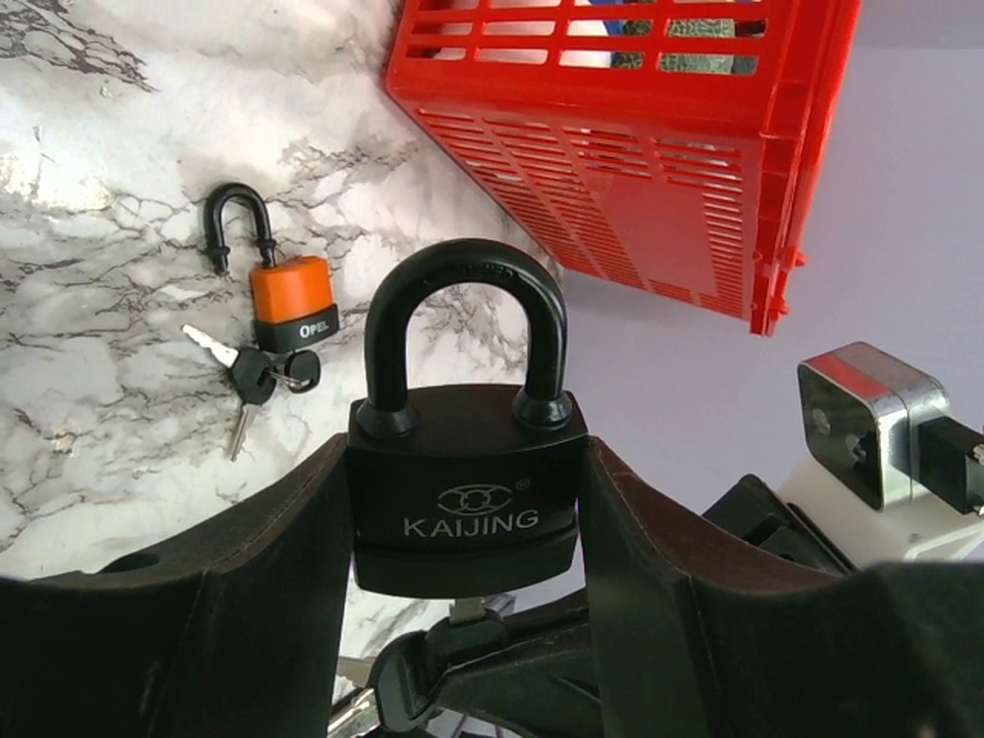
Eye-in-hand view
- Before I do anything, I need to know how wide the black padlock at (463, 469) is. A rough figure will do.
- 52 mm.
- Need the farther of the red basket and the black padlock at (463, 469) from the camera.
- The red basket.
